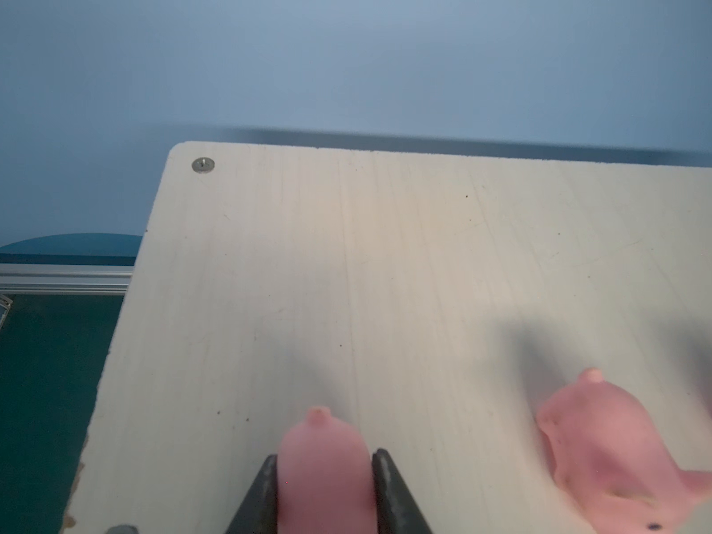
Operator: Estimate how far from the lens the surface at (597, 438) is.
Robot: The surface at (597, 438) is at a depth of 0.098 m.
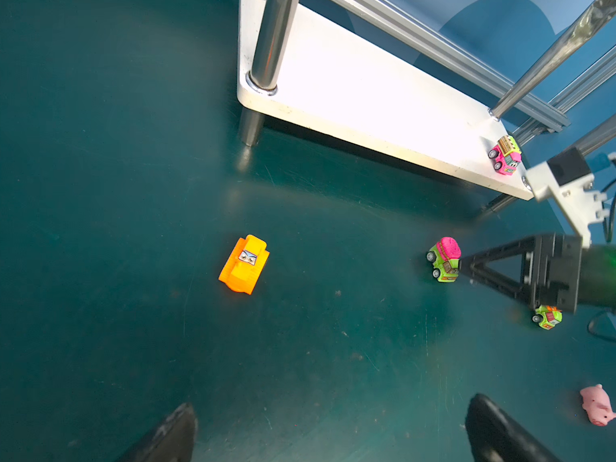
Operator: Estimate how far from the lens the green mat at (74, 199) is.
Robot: The green mat at (74, 199) is at a depth of 0.221 m.
